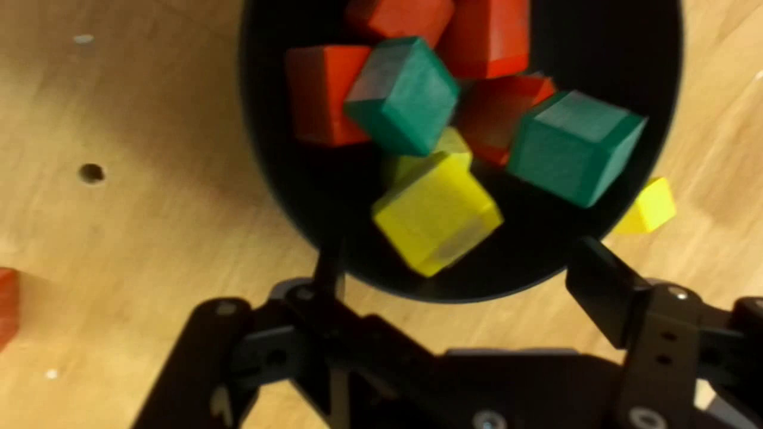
The yellow block seen at x=436, y=213 sits 17.0 centimeters from the camera.
The breadth of the green block seen at x=579, y=133 is about 4.5 centimeters.
Measured in 3D, the distance from the yellow block seen at x=436, y=213 to the red block seen at x=324, y=67 is 6.9 centimeters.
For the yellow block seen at x=436, y=213, the width is 4.2 centimeters.
A straight line from the green block seen at x=579, y=133 to the black bowl seen at x=608, y=43 would be 6.7 centimeters long.
The range from the camera to the green block seen at x=579, y=133 is 16.6 centimeters.
